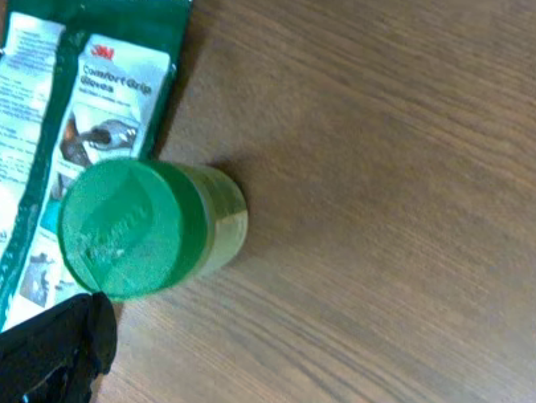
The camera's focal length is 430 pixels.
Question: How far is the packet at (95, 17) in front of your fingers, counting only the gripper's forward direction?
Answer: 230 millimeters

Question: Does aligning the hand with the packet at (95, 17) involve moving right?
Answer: No

